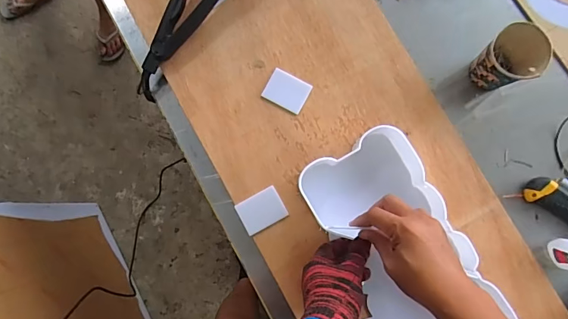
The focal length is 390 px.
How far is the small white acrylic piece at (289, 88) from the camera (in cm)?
59.0
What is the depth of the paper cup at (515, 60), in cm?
55.0
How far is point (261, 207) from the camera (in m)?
0.567
